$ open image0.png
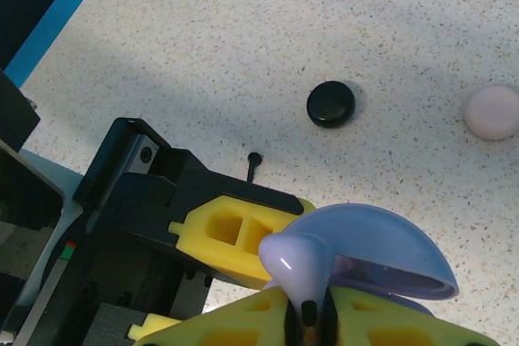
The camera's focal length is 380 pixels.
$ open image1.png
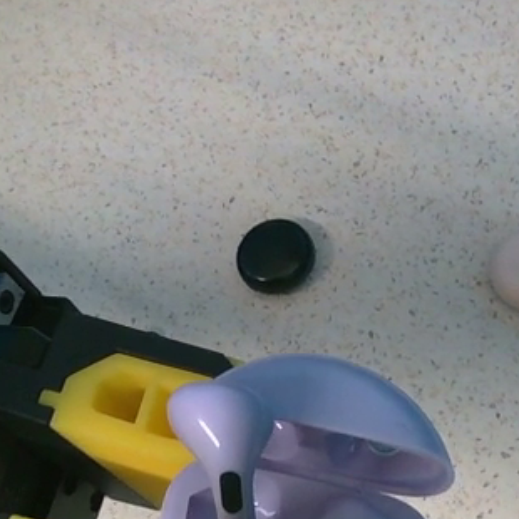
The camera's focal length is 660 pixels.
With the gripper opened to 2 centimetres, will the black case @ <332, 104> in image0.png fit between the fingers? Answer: no
